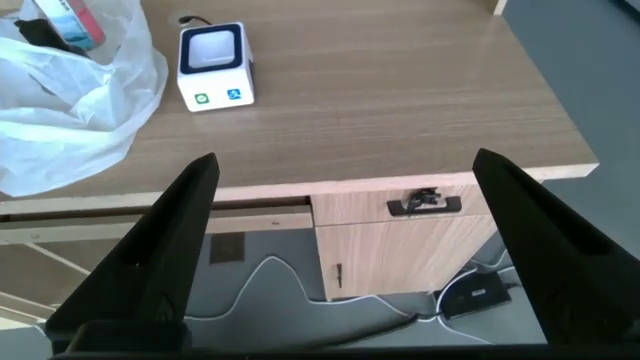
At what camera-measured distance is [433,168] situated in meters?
0.419

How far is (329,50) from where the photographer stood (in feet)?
1.813

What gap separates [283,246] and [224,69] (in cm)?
76.5

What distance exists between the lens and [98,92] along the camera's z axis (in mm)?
382

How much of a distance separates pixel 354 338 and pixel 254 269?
392 millimetres

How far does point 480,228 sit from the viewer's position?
0.620m

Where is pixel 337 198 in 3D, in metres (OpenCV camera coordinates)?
(0.027, 0.030, 0.493)

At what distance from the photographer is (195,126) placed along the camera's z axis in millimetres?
466

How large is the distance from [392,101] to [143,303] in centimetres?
46.4

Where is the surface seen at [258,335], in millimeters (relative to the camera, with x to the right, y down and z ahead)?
(-193, 496, 1029)

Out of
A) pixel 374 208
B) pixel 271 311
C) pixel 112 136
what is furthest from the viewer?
pixel 271 311

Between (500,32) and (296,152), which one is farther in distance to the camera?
(500,32)

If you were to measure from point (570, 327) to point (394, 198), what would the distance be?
43.5 cm

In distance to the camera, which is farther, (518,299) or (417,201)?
(518,299)

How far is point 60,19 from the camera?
46.7 cm

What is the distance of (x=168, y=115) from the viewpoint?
478 millimetres

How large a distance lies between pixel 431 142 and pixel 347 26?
28.6 centimetres

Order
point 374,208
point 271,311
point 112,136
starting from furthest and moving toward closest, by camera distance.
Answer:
point 271,311
point 374,208
point 112,136

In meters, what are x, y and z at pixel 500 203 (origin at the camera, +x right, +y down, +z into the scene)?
(0.059, 0.008, 0.106)

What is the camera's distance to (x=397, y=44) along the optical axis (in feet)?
1.826

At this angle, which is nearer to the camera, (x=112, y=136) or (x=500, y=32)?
(x=112, y=136)

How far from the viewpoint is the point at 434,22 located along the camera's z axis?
1.935 feet

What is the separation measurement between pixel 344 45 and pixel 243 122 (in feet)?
0.753
